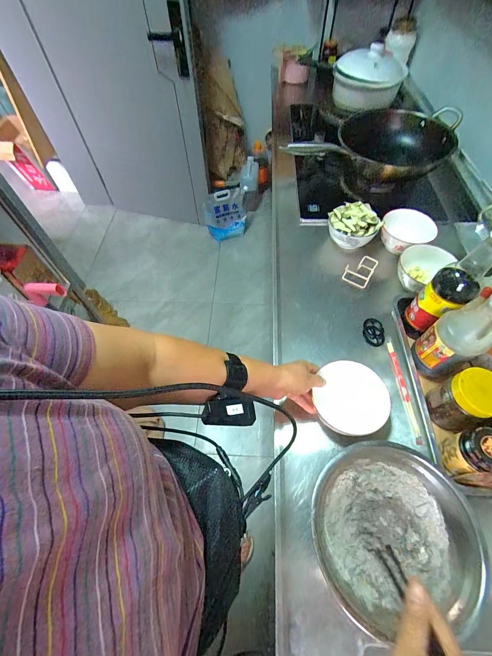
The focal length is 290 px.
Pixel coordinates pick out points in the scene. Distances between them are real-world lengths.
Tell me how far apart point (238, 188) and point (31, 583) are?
2.00m

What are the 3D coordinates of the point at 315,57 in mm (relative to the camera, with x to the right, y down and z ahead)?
(336, -1300, 1385)

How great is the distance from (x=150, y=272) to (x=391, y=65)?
5.384 feet

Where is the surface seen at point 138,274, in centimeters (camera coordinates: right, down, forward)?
(-77.2, -38.3, 206.5)

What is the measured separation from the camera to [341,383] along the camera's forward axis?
1.730 feet

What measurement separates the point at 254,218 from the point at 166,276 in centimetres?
73.7

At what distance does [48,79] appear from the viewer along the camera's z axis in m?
1.94

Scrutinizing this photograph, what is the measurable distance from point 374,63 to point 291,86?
2.202 feet

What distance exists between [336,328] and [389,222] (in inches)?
13.91

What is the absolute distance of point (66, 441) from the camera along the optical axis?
181 mm

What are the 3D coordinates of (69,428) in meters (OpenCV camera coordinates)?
(-0.115, 0.066, 0.188)

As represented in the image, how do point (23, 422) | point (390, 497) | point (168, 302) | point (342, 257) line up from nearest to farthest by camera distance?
point (23, 422)
point (390, 497)
point (342, 257)
point (168, 302)

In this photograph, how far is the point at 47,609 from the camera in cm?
13.7

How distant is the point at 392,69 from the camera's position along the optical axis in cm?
102.6

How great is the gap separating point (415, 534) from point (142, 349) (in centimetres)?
50.1

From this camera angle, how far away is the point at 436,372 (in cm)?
57.9

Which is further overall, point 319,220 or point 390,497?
point 319,220

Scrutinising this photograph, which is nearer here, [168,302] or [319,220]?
[319,220]

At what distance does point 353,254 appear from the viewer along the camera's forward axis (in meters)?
0.82

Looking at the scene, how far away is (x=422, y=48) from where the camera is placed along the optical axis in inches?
48.35

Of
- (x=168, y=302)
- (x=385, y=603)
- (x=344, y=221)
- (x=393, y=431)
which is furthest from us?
(x=168, y=302)

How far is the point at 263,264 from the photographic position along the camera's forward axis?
5.995ft

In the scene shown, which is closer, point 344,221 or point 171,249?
point 344,221
